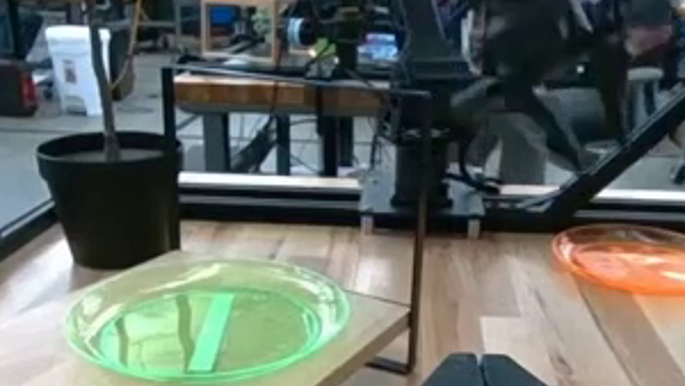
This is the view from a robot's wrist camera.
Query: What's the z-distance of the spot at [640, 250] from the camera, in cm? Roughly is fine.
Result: around 68 cm
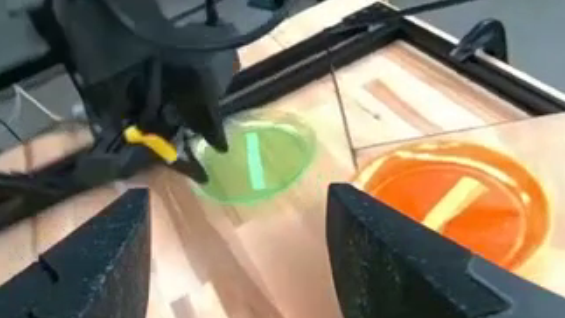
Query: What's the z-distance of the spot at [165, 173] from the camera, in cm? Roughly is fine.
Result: around 70 cm
